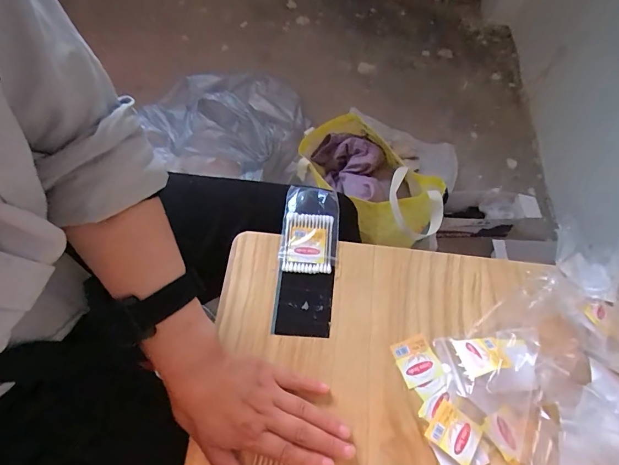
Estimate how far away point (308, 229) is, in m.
0.426
